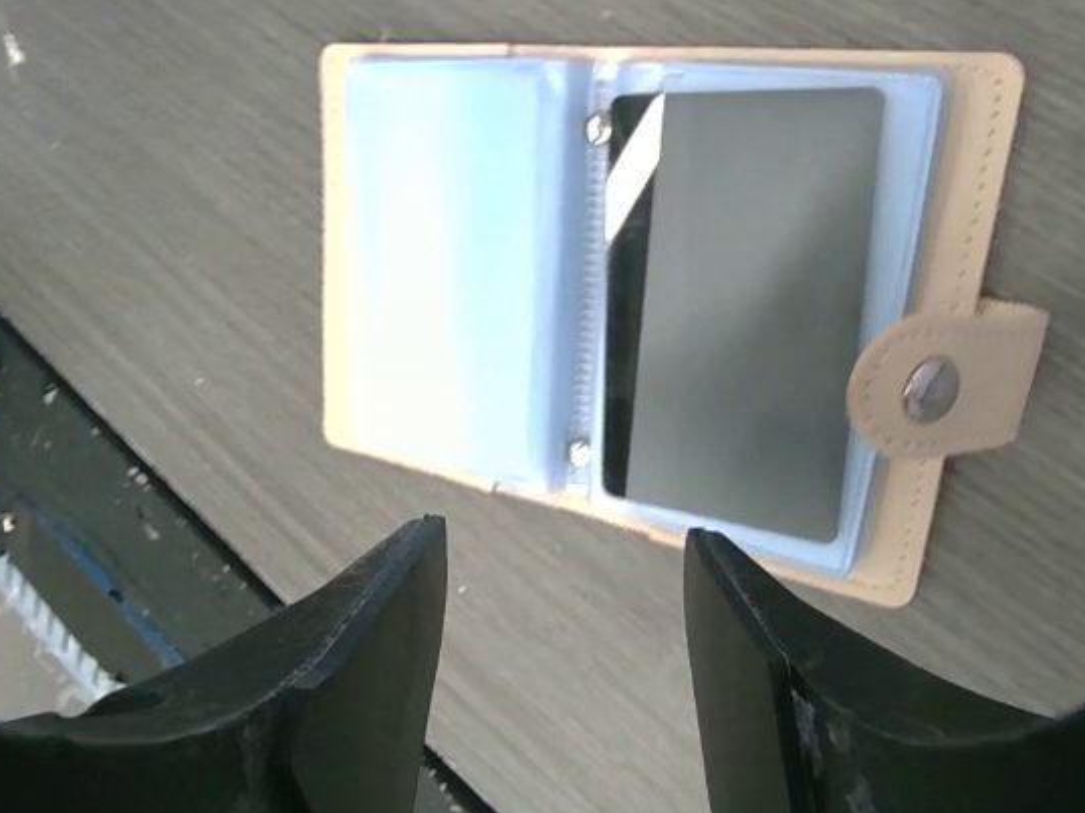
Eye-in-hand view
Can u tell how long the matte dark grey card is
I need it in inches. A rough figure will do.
3 inches
